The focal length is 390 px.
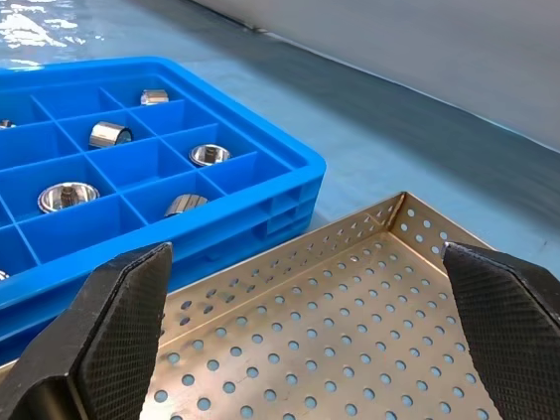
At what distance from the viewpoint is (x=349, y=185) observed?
35.4cm

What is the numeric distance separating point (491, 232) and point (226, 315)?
24.2 cm

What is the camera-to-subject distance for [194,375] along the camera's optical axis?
0.601ft

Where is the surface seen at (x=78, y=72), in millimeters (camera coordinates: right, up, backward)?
(-169, 115, -318)

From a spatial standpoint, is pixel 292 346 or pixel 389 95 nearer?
pixel 292 346

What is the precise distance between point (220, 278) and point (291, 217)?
0.258 ft

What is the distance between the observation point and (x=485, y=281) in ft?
0.275

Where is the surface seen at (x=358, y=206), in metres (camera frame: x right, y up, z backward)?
(0.065, 0.003, -0.329)

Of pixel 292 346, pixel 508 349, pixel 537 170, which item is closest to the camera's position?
pixel 508 349

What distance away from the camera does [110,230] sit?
0.226 metres

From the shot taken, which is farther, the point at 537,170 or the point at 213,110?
the point at 537,170

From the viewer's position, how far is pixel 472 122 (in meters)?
0.539

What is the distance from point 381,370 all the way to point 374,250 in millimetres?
96

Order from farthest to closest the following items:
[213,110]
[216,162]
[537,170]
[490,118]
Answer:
[490,118], [537,170], [213,110], [216,162]

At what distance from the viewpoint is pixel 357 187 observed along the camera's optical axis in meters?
0.353

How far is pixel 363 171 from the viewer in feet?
1.247

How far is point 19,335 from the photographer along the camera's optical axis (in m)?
0.146

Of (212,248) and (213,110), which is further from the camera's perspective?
(213,110)

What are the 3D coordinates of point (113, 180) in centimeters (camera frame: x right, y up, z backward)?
(-11.9, 2.1, -27.2)

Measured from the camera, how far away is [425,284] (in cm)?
26.9

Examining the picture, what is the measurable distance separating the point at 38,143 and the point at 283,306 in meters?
0.208

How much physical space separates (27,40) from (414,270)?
22.18 inches

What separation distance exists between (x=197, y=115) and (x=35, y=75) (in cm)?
13.0
